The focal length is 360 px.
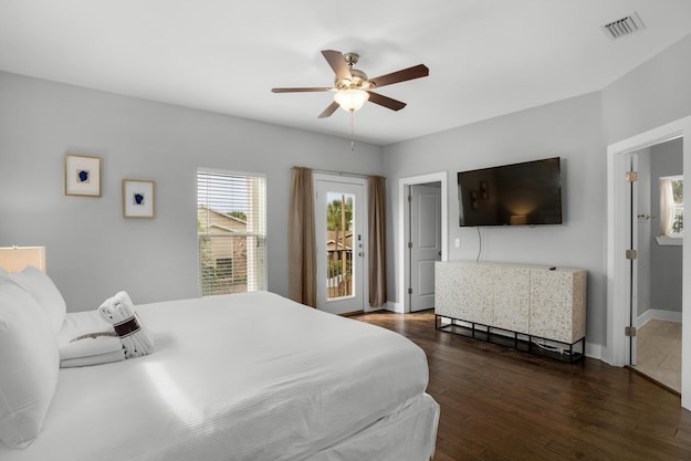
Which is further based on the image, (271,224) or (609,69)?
(271,224)

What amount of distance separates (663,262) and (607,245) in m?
2.37

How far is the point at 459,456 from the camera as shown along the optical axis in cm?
211

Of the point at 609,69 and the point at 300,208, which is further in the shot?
the point at 300,208

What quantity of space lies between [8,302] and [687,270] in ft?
12.9

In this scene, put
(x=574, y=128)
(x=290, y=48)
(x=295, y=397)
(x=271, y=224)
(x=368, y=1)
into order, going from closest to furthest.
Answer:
(x=295, y=397)
(x=368, y=1)
(x=290, y=48)
(x=574, y=128)
(x=271, y=224)

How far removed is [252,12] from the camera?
2315mm

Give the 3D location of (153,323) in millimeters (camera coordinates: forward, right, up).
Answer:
(2279, -1222, -589)

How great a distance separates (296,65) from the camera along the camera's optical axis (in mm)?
3045

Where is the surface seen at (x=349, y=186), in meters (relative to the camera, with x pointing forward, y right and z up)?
(5.56, 0.07, 0.68)

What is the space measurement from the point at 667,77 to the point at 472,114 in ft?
6.19

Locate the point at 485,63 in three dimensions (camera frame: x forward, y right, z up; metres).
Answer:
(3.06, 1.19, 1.42)

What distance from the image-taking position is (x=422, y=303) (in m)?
5.94

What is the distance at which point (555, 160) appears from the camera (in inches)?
152

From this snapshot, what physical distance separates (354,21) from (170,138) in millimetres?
2540

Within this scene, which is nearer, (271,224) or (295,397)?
(295,397)

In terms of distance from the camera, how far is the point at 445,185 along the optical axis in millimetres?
5115

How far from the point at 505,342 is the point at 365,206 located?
109 inches

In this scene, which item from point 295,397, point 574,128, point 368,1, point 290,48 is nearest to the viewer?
point 295,397

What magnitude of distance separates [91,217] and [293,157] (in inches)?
96.3

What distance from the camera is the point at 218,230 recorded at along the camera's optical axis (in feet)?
14.1

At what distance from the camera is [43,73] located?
3.16m

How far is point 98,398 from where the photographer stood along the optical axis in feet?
4.25
